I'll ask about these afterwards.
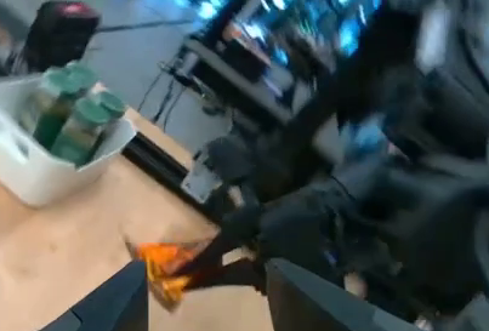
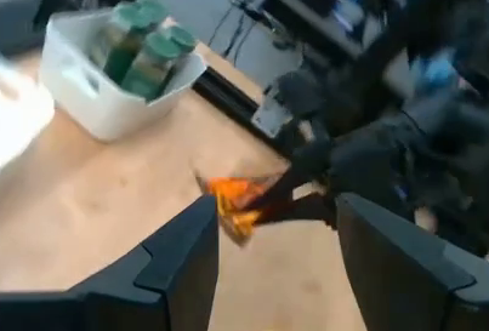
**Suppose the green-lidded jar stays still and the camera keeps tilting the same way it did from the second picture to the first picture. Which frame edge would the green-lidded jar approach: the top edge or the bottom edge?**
the bottom edge

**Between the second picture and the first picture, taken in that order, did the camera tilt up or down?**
up

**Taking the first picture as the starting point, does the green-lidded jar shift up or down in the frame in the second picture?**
up

